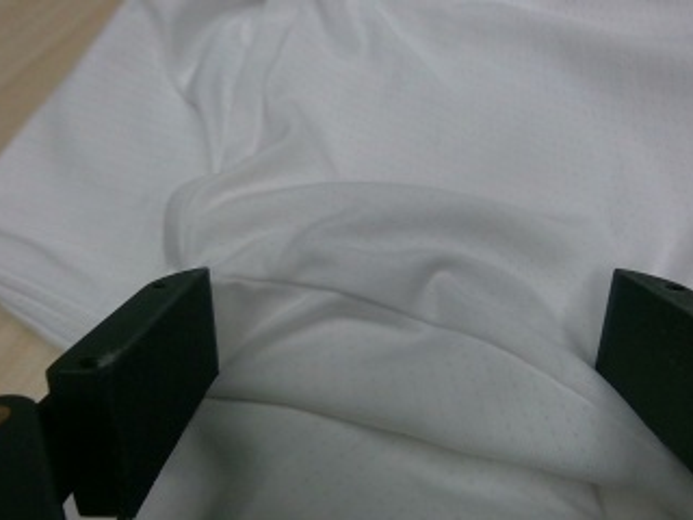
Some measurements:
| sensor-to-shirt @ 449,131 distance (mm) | 139 |
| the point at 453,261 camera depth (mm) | 110 |
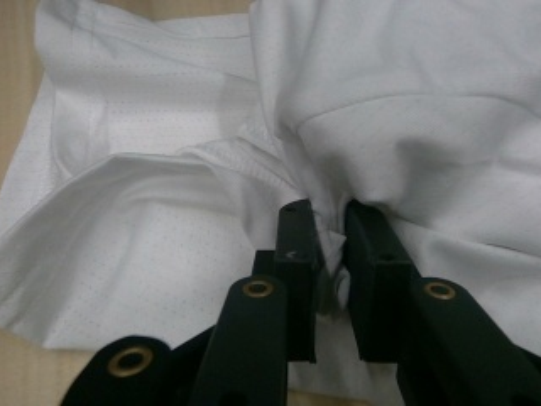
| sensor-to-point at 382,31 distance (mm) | 139 |
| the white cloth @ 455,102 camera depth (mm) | 111 |
